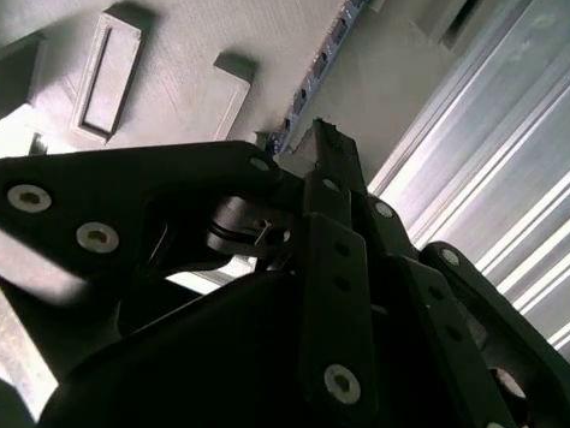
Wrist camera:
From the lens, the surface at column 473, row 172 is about 9.2 in away.
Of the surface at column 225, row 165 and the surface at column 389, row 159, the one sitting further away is the surface at column 389, row 159.
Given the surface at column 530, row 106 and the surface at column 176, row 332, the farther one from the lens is the surface at column 530, row 106.
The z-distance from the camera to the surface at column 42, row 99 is 8.5 in.
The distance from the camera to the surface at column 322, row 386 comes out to 2.6 in.
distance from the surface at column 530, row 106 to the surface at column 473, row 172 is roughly 1.6 in
